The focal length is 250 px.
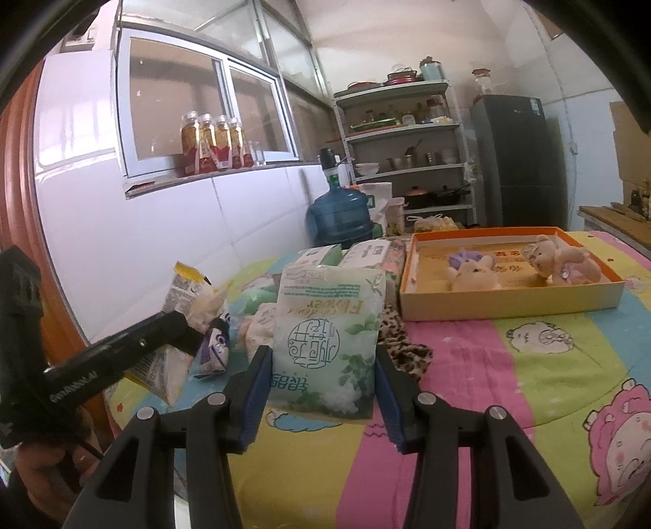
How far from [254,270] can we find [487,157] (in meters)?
2.033

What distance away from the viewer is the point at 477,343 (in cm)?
19.5

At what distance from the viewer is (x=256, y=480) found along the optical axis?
130 mm

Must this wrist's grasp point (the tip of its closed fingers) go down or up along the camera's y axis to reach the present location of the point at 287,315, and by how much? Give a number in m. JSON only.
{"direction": "up", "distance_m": 0.021}

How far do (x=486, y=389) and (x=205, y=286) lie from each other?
23.1 cm

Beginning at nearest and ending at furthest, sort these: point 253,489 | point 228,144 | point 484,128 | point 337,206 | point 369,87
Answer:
point 253,489
point 228,144
point 337,206
point 484,128
point 369,87

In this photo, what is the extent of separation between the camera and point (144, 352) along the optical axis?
12.5 centimetres

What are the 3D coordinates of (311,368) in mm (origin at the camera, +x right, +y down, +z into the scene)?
(-5, 39, 110)

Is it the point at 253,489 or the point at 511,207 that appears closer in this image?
the point at 253,489

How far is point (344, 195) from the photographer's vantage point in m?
1.065

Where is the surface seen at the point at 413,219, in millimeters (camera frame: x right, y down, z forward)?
(580, -408, 1483)

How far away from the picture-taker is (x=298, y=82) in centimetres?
128.6

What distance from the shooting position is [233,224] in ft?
2.137

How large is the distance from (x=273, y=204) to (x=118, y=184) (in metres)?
0.575

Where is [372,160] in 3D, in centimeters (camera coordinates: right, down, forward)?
(47.1, -115.7, 209.9)

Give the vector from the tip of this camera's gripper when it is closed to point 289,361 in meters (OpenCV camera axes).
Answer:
(-0.017, 0.000, -0.015)

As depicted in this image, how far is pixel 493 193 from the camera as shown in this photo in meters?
1.610

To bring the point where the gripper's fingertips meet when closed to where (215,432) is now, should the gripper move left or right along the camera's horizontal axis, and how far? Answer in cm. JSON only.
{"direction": "left", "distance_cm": 3.4}

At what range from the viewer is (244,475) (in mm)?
135

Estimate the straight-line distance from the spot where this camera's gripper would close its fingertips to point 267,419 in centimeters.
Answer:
10.6

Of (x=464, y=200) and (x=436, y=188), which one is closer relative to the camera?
(x=464, y=200)

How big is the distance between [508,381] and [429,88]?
233.6 centimetres

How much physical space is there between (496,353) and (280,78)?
157.7 centimetres

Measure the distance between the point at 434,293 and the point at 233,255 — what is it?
54.8 cm

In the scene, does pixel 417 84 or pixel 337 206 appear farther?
pixel 417 84

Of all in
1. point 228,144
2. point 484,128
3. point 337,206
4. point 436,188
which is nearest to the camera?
point 228,144

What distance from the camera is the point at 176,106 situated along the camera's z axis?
521 millimetres
